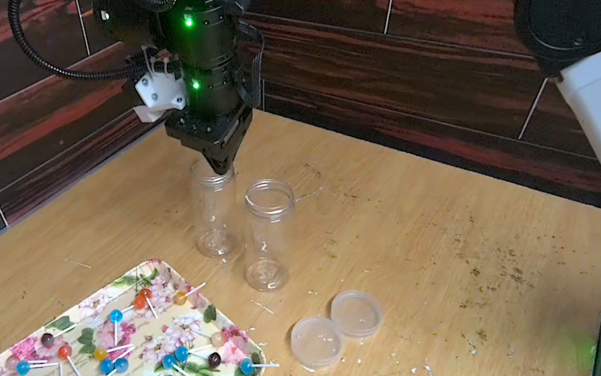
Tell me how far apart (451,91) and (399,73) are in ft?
0.26

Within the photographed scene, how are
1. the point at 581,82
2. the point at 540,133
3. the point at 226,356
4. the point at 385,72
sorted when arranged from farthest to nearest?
the point at 385,72 → the point at 540,133 → the point at 226,356 → the point at 581,82

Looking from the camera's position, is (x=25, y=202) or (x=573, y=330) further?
(x=25, y=202)

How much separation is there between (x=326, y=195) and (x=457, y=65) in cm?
25.8

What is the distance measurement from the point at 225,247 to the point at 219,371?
17.0 cm

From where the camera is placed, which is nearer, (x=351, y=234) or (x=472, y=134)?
(x=351, y=234)

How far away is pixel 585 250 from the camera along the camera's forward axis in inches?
23.62

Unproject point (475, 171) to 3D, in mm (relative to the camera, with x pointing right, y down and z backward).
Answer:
(270, -15, -770)

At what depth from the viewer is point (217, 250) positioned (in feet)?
1.76

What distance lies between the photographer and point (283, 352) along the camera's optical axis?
43.4 centimetres

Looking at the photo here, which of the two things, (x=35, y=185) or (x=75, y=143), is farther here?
(x=75, y=143)

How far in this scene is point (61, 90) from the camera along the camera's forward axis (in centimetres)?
60.2

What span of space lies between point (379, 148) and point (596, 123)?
0.44m

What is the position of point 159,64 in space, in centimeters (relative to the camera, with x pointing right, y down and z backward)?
(-13.9, -11.1, -41.0)

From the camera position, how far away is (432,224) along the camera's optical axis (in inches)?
24.39

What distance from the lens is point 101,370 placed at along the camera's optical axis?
38.0cm

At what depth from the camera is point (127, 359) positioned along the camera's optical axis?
0.40 metres

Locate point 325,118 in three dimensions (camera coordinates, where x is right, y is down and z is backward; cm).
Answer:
(3.7, -11.5, -84.4)

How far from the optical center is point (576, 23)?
0.29 m

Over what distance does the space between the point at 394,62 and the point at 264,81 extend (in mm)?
247

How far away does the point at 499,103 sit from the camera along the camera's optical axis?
2.327 feet

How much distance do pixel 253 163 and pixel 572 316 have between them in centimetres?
44.9

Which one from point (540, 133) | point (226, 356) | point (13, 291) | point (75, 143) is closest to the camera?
point (226, 356)
